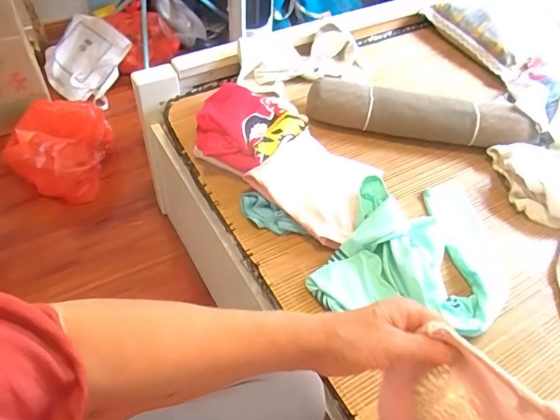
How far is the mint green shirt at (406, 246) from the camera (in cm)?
84.9
